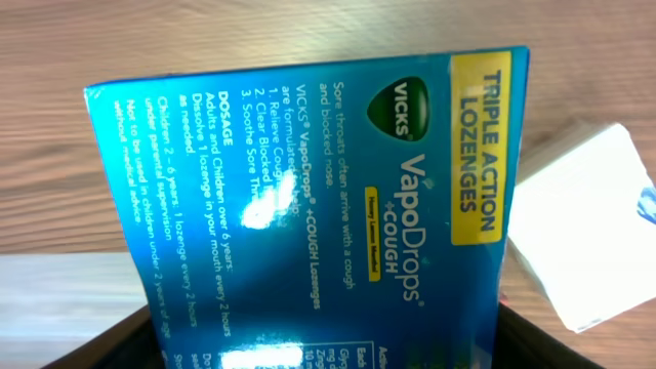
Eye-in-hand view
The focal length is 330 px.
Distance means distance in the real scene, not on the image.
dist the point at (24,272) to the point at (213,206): 12 inches.
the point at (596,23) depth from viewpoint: 7 inches.
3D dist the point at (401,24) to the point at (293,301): 7 inches.
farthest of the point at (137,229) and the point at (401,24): The point at (401,24).
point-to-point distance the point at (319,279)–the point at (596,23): 9 inches.
